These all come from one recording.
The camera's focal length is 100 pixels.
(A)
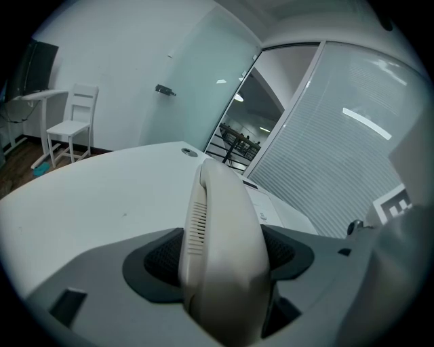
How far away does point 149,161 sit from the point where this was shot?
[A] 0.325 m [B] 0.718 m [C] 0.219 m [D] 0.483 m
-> C
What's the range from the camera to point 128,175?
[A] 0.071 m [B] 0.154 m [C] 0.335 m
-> B
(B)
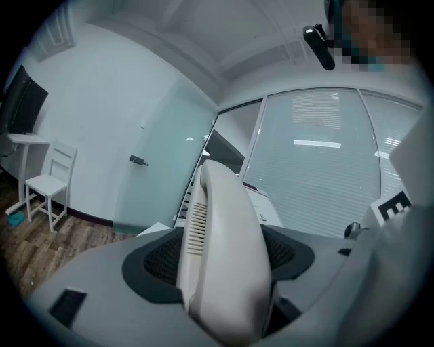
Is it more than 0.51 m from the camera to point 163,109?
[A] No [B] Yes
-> B
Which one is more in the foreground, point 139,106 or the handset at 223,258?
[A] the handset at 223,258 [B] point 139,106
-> A
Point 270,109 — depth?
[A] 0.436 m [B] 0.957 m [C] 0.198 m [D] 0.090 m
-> B
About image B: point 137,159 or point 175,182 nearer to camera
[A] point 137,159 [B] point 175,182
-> A
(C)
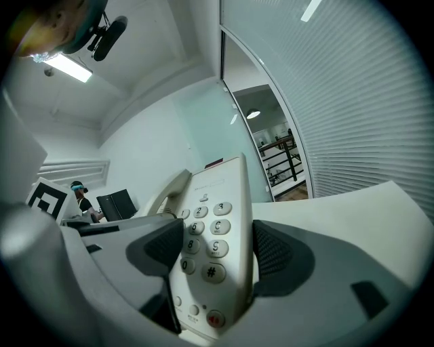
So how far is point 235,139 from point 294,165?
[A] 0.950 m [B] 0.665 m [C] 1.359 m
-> C
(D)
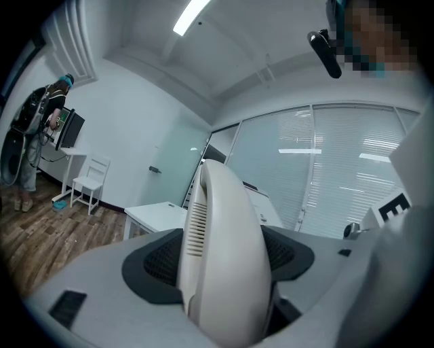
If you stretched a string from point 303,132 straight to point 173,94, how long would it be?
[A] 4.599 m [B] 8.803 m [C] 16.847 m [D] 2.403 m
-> D
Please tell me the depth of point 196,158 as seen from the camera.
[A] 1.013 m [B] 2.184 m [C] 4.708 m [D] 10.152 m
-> B
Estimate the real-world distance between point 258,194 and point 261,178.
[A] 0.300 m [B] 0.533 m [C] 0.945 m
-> C
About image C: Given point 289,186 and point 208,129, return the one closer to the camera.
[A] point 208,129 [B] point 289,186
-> A
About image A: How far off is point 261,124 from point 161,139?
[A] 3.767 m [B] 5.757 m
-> A
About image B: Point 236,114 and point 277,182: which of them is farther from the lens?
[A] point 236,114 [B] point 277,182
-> A
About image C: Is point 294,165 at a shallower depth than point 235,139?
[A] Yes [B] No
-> B
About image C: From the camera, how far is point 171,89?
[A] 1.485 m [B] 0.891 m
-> A
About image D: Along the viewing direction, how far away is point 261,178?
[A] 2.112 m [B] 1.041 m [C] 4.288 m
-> B
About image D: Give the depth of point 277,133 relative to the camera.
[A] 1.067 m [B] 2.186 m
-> A
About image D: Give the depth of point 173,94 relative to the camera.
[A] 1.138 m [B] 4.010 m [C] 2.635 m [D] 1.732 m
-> D
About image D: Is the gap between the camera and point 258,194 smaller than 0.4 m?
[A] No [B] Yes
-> B
